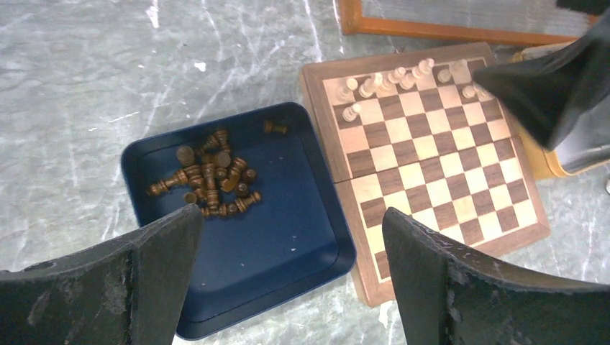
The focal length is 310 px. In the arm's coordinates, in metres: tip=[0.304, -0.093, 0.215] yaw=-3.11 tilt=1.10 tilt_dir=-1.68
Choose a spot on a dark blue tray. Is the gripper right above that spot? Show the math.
Dark blue tray: at (276, 251)
Going straight down, the gripper lands at: (251, 225)
Error right in the image ≈ 0.029 m
Error up in the image ≈ -0.028 m
Image right, in the arm's axes = (cos(yaw), sin(yaw)) = (cos(-3.11), sin(-3.11)) = (-1.000, -0.032)
Image up, in the arm's axes = (-sin(yaw), cos(yaw)) = (0.032, -1.000)
Move = error right · image right + error up · image up = 0.029 · (-1.000, -0.032) + (-0.028) · (0.032, -1.000) = (-0.030, 0.027) m
Target = tip + move = (0.304, -0.093) + (-0.030, 0.027) = (0.274, -0.066) m
Distance to move = √((-0.030)² + 0.027²) = 0.040 m
Lined up (within 0.02 m)? 0.040 ≥ 0.02, so no
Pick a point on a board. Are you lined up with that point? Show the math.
Board: at (426, 158)
Going straight down, the gripper lands at: (251, 225)
Error right in the image ≈ 0.212 m
Error up in the image ≈ 0.085 m
Image right, in the arm's axes = (cos(yaw), sin(yaw)) = (cos(-3.11), sin(-3.11)) = (-1.000, -0.032)
Image up, in the arm's axes = (-sin(yaw), cos(yaw)) = (0.032, -1.000)
Move = error right · image right + error up · image up = 0.212 · (-1.000, -0.032) + 0.085 · (0.032, -1.000) = (-0.209, -0.092) m
Target = tip + move = (0.304, -0.093) + (-0.209, -0.092) = (0.095, -0.185) m
Distance to move = √((-0.209)² + (-0.092)²) = 0.228 m
Lined up (within 0.02 m)? 0.228 ≥ 0.02, so no
